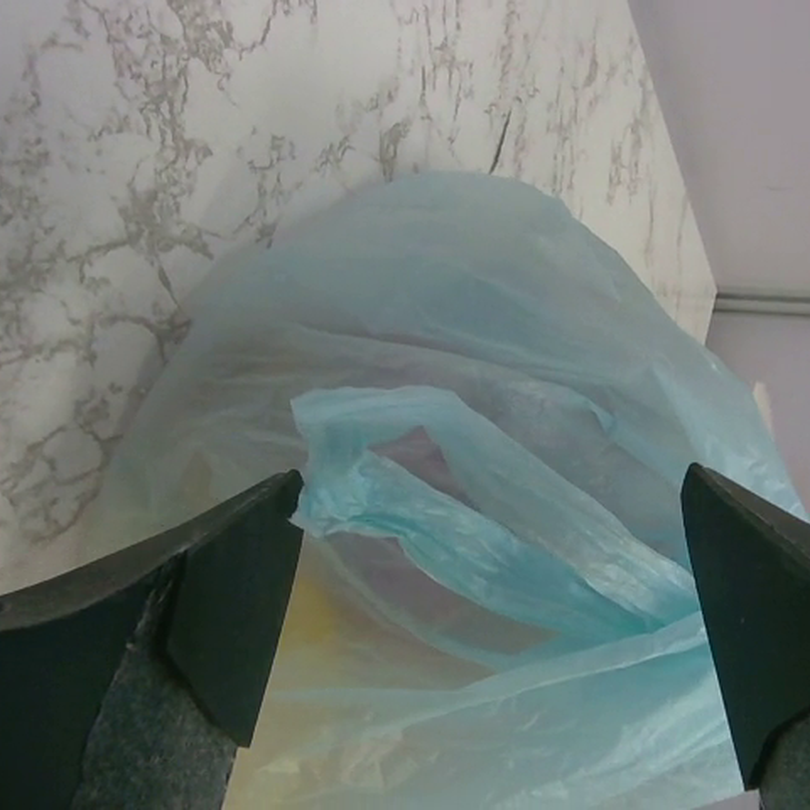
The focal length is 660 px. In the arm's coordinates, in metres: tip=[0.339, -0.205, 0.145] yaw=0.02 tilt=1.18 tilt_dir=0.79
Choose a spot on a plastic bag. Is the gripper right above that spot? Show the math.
Plastic bag: pixel (336, 355)
Spot straight below the gripper: (156, 432)
Offset right in the image ≈ 0.041 m
Offset up in the image ≈ 0.022 m
Image right, in the arm's axes = (cos(yaw), sin(yaw)) = (cos(0.02), sin(0.02)) = (1.000, 0.020)
Image up, in the arm's axes = (-sin(yaw), cos(yaw)) = (-0.020, 1.000)
Move = offset right × image right + offset up × image up = 0.041 × (1.000, 0.020) + 0.022 × (-0.020, 1.000) = (0.041, 0.023) m
New position = tip + move = (0.339, -0.205) + (0.041, 0.023) = (0.380, -0.182) m
Distance to move = √(0.041² + 0.023²) = 0.047 m
Lined up (within 0.02 m)? 0.047 ≥ 0.02, so no
